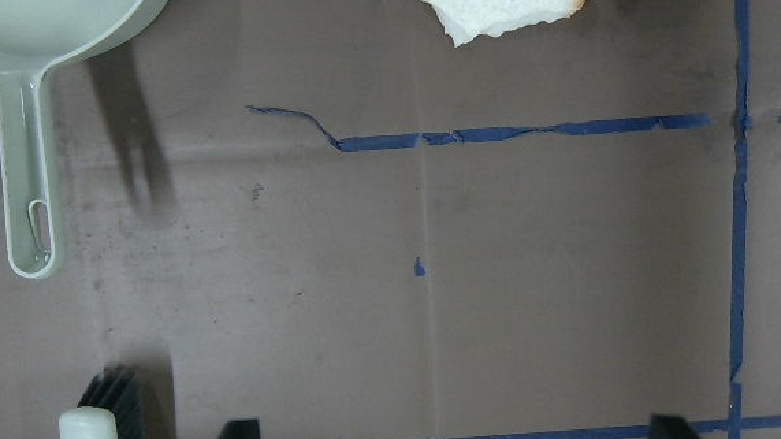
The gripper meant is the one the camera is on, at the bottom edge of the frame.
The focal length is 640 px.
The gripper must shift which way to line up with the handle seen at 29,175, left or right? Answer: left
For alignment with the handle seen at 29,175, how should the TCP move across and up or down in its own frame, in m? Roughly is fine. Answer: 0.24 meters left, 0.05 meters up
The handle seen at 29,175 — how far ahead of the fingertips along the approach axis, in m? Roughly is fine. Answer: about 0.24 meters
